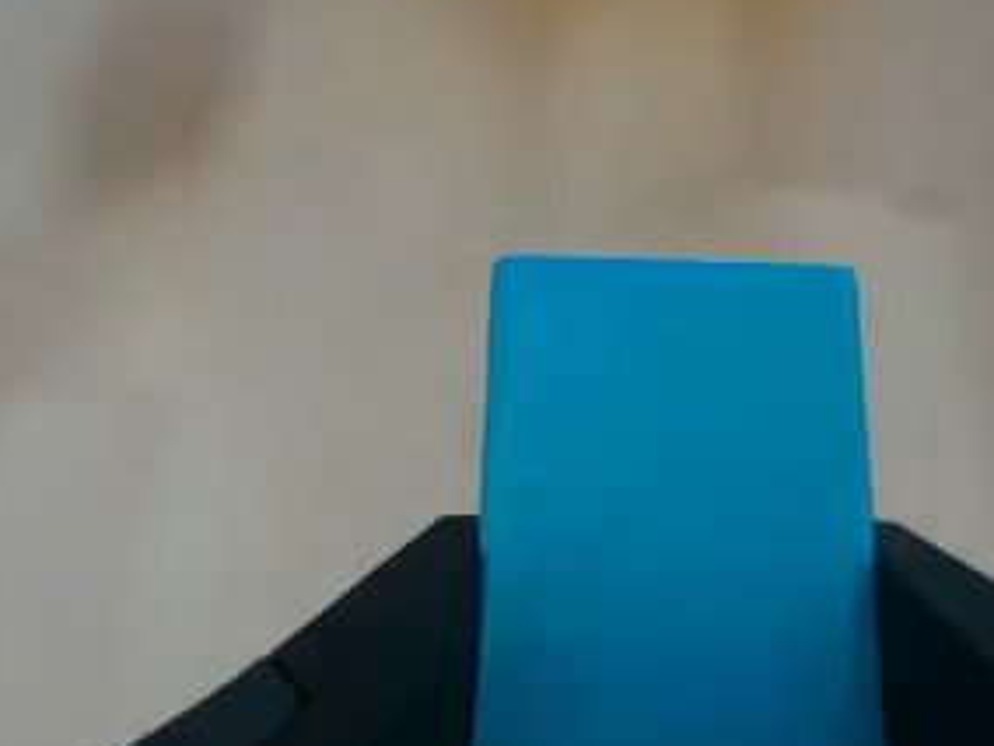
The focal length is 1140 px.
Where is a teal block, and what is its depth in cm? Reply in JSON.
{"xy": [680, 604], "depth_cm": 9.2}
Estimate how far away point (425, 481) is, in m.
0.255
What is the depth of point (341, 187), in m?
0.295
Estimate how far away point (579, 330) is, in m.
0.102
